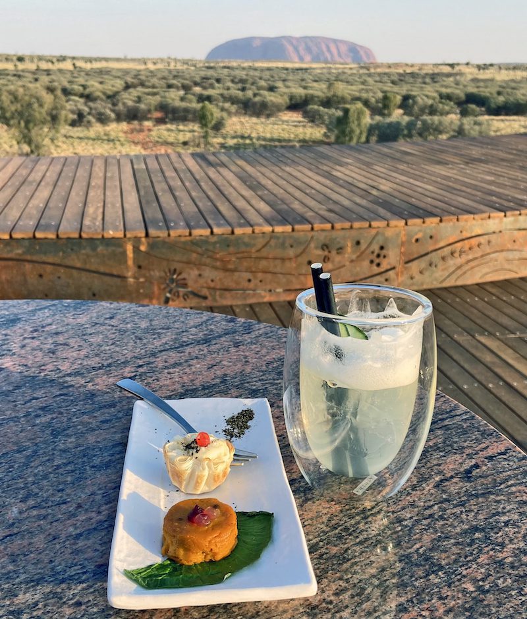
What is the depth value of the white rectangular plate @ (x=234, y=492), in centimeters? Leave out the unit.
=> 56.1
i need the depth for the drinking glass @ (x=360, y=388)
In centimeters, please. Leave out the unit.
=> 52.5
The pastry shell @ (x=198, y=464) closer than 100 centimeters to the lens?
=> Yes.
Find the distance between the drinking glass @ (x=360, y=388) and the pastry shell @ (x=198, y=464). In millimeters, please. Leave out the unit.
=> 109
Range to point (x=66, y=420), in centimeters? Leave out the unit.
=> 66.5
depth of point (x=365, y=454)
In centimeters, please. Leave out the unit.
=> 54.7
